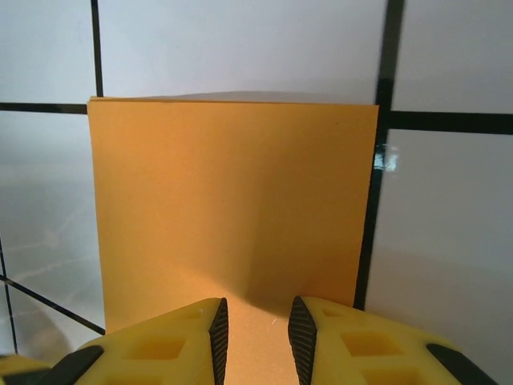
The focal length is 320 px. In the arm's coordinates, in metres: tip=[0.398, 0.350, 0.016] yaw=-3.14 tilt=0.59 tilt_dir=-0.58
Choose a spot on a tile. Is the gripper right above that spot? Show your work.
Tile: at (441, 280)
Where the gripper would land: (269, 306)
Gap right in the image ≈ 0.044 m
Gap up in the image ≈ 0.017 m
Image right, in the arm's axes = (cos(yaw), sin(yaw)) = (cos(-3.14), sin(-3.14)) = (-1.000, -0.002)
Image up, in the arm's axes = (-sin(yaw), cos(yaw)) = (0.002, -1.000)
Move = gap right × image right + gap up × image up = 0.044 × (-1.000, -0.002) + 0.017 × (0.002, -1.000) = (-0.044, -0.017) m
Target = tip + move = (0.398, 0.350) + (-0.044, -0.017) = (0.354, 0.333) m
Distance to move = √((-0.044)² + (-0.017)²) = 0.047 m
Lined up (within 0.02 m)? 0.047 ≥ 0.02, so no
